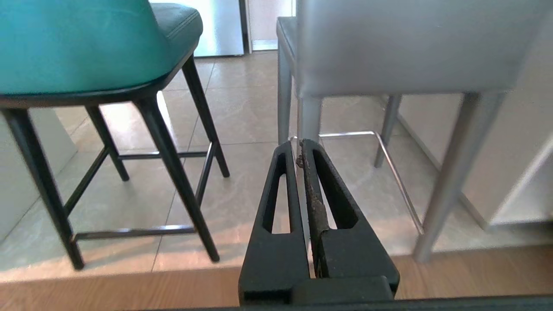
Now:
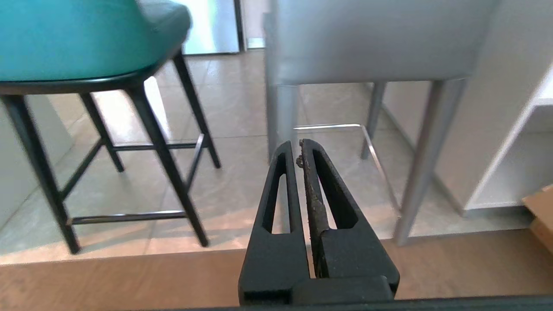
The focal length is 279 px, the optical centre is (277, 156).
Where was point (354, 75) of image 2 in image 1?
[386, 87]
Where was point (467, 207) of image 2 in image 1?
[493, 222]
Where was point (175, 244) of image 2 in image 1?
[184, 259]
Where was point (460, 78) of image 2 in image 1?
[499, 91]
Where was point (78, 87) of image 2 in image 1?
[87, 99]
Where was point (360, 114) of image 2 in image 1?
[372, 120]
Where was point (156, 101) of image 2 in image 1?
[163, 108]
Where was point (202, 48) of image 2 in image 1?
[206, 51]
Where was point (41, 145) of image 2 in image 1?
[45, 159]
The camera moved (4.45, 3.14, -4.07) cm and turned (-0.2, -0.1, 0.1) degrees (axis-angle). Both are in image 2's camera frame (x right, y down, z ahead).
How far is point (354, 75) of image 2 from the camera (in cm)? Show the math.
Match in image 1: (386, 87)
Lens distortion: small
With the camera's turn undone = (386, 87) rotated by (0.2, 0.1, -0.1) degrees = (387, 86)
Parallax in x = 387 - 354 = 33 px
Pixels from centre = 387 - 277 = 110 px
Depth = (focal length · move right - pixels from centre · move ahead) / parallax = (279 · 4.45 - 110 · (-4.07)) / 33 = (1241.55 - (-447.7)) / 33 = 1689.25 / 33 = 51.2 cm
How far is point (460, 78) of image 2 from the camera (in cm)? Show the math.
Match in image 1: (499, 91)
Lens distortion: small
With the camera's turn undone = (499, 91) rotated by (0.2, 0.1, -0.1) degrees = (500, 89)
Parallax in x = 500 - 460 = 40 px
Pixels from centre = 500 - 277 = 223 px
Depth = (focal length · move right - pixels from centre · move ahead) / parallax = (279 · 4.45 - 223 · (-4.07)) / 40 = (1241.55 - (-907.61)) / 40 = 2149.16 / 40 = 53.7 cm
